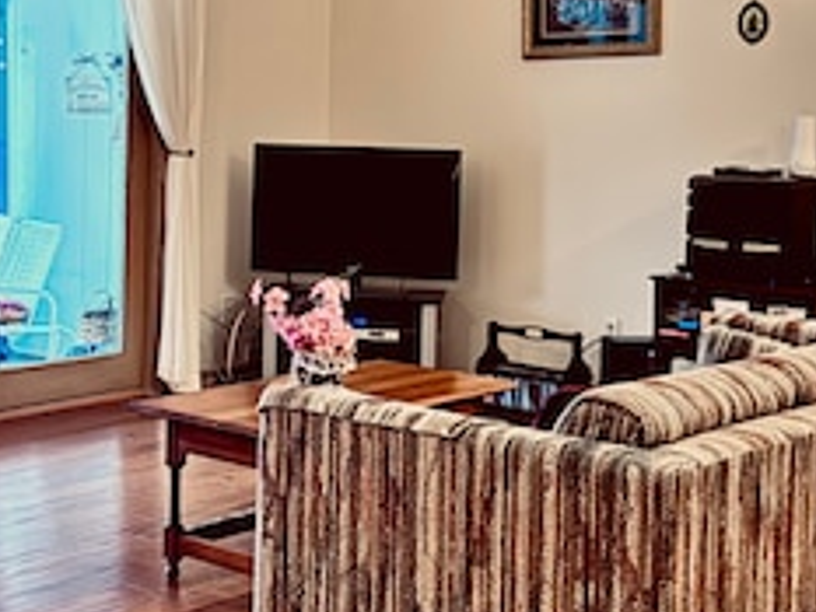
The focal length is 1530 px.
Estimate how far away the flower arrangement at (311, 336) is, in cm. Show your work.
Endpoints: (250, 295), (349, 295)
Real span ≈ 25.2 cm
Span in pixels = 349 - 250 = 99 px
Distance from the camera = focal length · real span / span in pixels = 1530 · 25.2 / 99 = 389.5 cm
